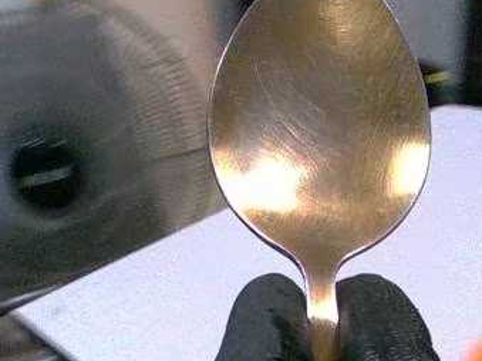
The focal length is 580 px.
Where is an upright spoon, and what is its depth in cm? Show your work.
Position in the image: (319, 120)
Endpoints: (242, 221), (430, 130)
Apparent span = sqrt((430 - 242)**2 + (221 - 130)**2) = 209 px
True span ~ 4.1 cm
Depth = focal length * true span / apparent span = 580 * 4.1 / 209 = 11.4 cm
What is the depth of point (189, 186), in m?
0.85
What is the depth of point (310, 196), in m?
0.11
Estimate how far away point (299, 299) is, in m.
0.10
